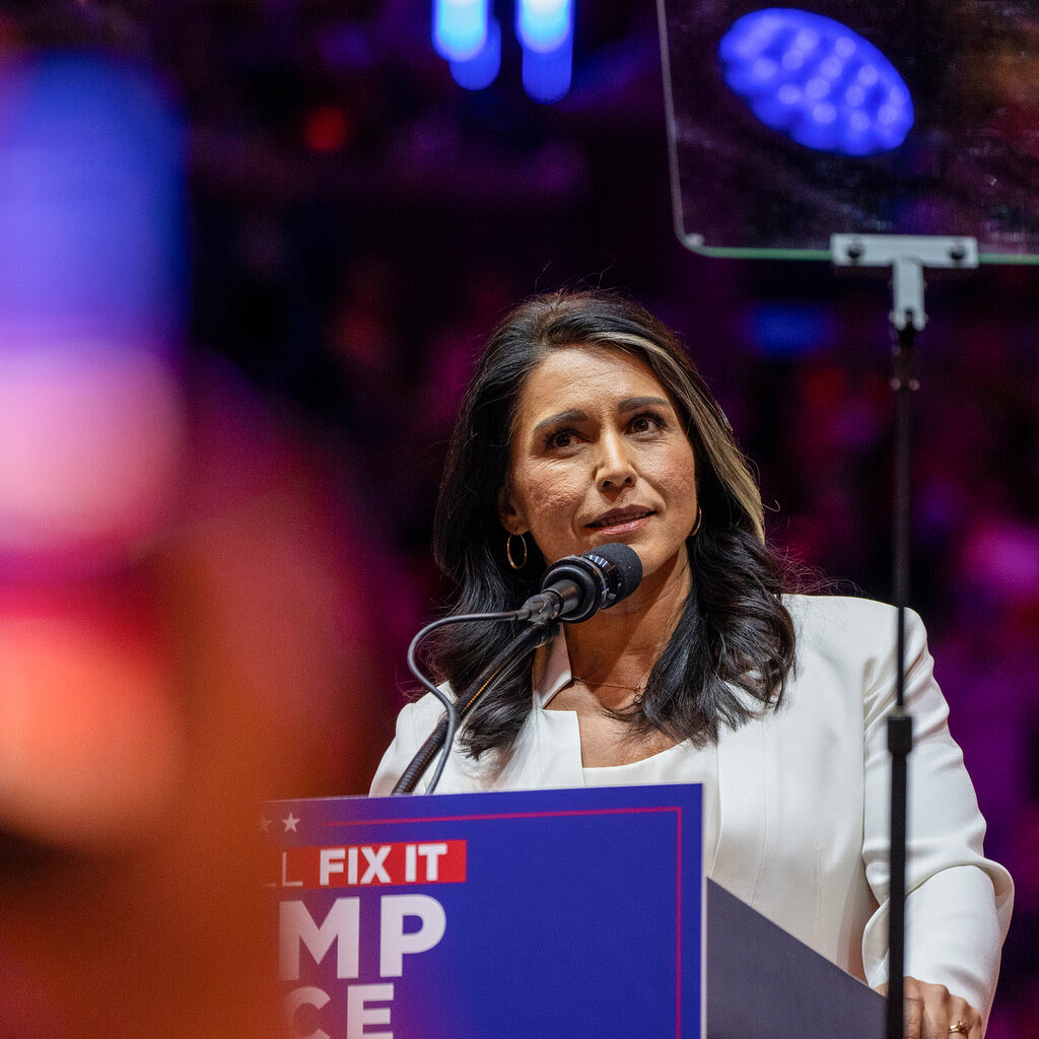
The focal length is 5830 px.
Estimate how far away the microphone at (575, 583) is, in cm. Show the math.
Edges: (524, 609), (641, 562)
Physical span across the line of sight ≈ 8.3 cm
Span in the image = sqrt((641 - 524)^2 + (609 - 562)^2) = 126 px
Depth = focal length * physical span / span in the image = 5830 * 8.3 / 126 = 384.0 cm
